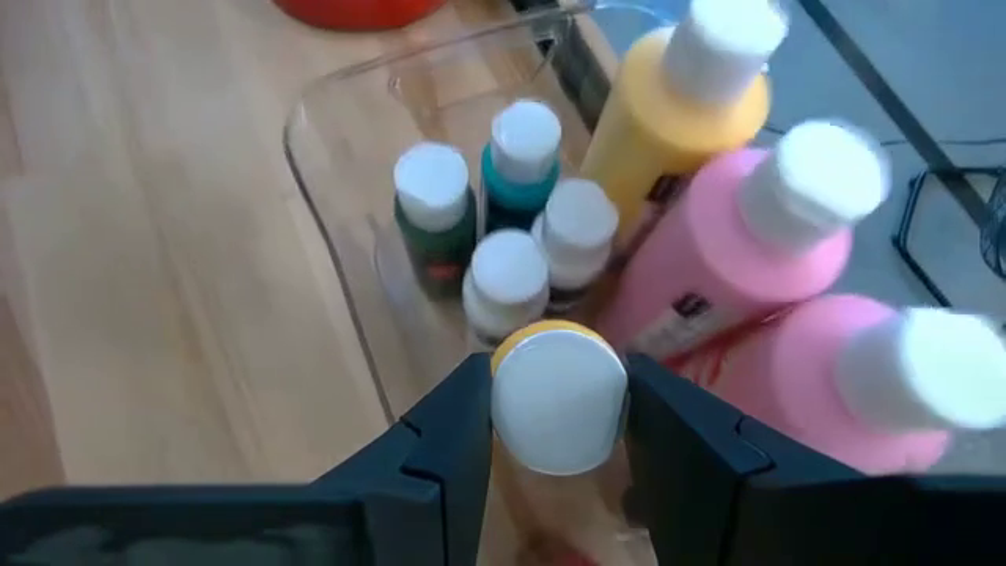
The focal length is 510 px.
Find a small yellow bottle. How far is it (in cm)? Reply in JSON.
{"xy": [686, 107], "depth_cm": 15.1}
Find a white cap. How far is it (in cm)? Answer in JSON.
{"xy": [920, 371], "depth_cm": 10.7}
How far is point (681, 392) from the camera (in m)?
0.082
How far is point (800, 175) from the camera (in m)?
0.120
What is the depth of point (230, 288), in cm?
26.8
